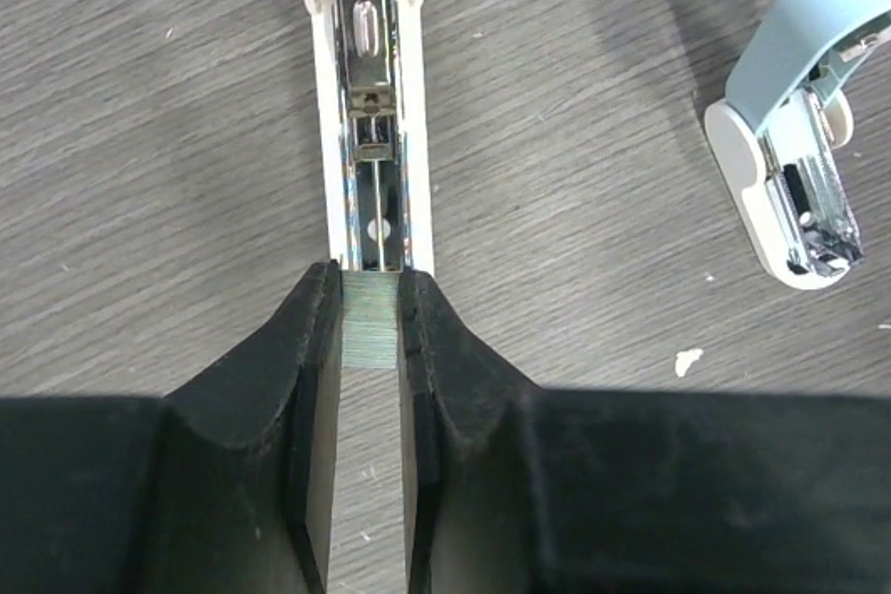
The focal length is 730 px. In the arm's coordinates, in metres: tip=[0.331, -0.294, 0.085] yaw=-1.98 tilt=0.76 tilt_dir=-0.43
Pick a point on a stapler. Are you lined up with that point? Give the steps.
Stapler: pixel (789, 201)
Spot straight below the gripper: (366, 258)
Offset right in the picture ≈ 0.117 m
Offset up in the picture ≈ 0.011 m
Picture right, in the arm's axes = (cos(yaw), sin(yaw)) = (cos(-1.98), sin(-1.98)) = (-0.398, -0.917)
Picture up, in the arm's axes = (-sin(yaw), cos(yaw)) = (0.917, -0.398)
Move = offset right × picture right + offset up × picture up = 0.117 × (-0.398, -0.917) + 0.011 × (0.917, -0.398) = (-0.036, -0.112) m
New position = tip + move = (0.331, -0.294) + (-0.036, -0.112) = (0.295, -0.406) m
Distance to move = √((-0.036)² + (-0.112)²) = 0.118 m
Lined up (within 0.02 m)? 0.118 ≥ 0.02, so no
